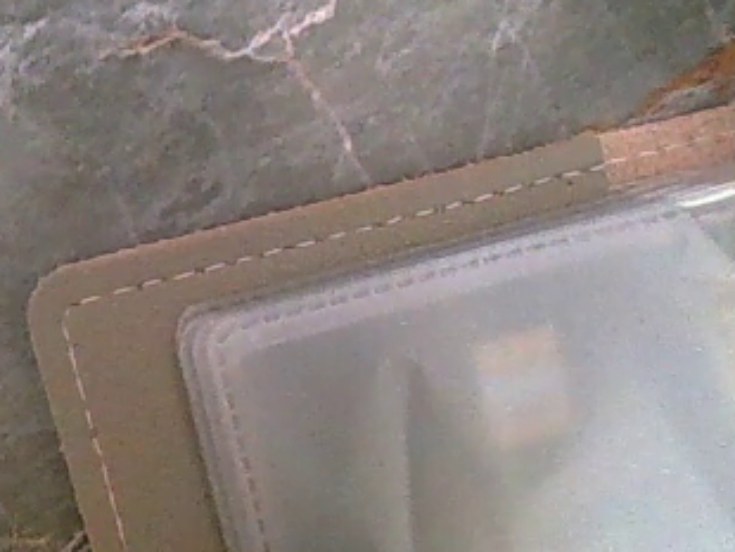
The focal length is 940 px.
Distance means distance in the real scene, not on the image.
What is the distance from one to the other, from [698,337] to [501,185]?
0.026 metres

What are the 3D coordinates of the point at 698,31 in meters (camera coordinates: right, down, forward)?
(0.033, -0.024, 0.100)

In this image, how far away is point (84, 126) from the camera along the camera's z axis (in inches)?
3.35

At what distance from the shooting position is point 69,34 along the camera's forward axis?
8.3cm

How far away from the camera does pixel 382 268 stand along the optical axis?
9.4 cm

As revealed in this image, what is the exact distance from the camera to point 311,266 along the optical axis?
9.4 cm

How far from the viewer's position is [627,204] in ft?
0.327

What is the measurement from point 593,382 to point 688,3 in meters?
0.039

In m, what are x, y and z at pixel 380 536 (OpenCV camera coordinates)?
(0.001, 0.027, 0.096)

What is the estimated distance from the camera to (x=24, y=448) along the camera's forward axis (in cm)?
8.9

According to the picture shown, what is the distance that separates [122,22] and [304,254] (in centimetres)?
2.8

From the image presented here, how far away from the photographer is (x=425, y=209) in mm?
96

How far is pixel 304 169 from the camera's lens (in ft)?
0.301

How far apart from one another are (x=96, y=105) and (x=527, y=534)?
61mm

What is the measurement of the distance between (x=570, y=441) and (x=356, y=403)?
23 millimetres

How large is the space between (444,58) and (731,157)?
33mm

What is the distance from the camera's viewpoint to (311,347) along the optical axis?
92mm

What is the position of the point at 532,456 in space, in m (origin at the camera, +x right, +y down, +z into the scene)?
(0.016, 0.018, 0.098)
